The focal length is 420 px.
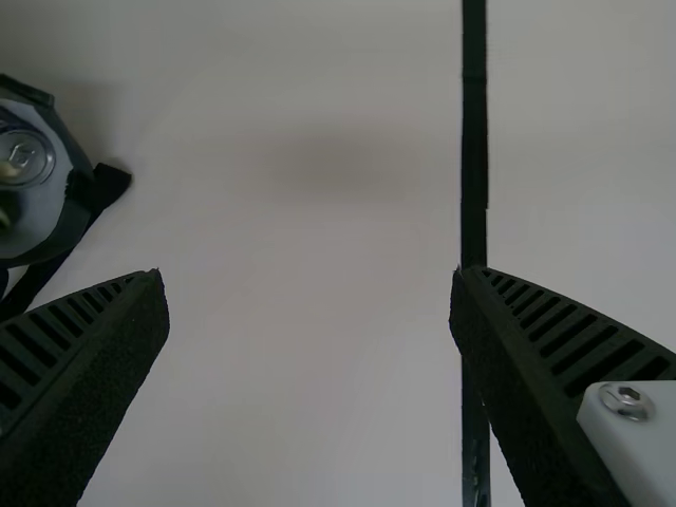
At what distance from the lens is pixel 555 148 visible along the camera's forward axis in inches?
11.80

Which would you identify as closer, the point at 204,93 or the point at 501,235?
the point at 501,235

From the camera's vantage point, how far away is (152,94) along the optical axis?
370 millimetres

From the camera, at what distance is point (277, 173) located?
0.334 meters

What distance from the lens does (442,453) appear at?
0.276m

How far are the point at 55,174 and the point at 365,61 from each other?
292 mm

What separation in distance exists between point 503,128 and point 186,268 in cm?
26.8

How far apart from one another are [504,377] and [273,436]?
0.254m

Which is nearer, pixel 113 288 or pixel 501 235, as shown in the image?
pixel 113 288

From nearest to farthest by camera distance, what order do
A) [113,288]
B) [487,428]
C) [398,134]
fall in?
[113,288]
[487,428]
[398,134]

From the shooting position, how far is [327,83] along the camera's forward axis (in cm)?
34.0

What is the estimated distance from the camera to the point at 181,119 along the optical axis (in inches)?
14.15

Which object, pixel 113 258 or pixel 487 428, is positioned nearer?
pixel 487 428

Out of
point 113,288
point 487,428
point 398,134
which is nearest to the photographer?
point 113,288

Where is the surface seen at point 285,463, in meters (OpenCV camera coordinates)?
(-0.038, 0.149, 0.293)

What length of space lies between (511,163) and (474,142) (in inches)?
1.23

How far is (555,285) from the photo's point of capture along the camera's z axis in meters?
0.283

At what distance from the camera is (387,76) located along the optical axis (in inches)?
13.08

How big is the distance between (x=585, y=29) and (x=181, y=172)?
0.339m

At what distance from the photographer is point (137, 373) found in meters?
0.097

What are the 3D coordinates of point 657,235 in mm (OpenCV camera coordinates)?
(216, -12, 278)

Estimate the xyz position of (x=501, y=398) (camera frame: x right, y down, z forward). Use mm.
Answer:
(33, 29, 83)

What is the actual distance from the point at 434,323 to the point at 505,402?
0.216 metres
